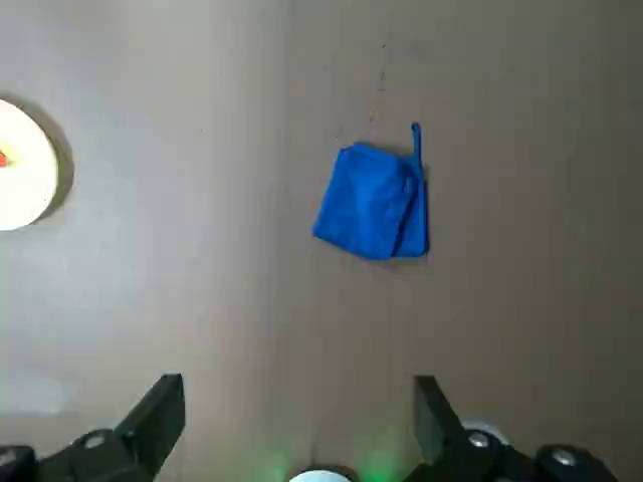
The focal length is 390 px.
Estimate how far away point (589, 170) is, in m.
0.559
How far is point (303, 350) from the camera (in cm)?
61.7
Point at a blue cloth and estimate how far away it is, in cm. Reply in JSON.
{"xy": [372, 216], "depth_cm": 55.1}
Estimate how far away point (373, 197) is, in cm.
54.3
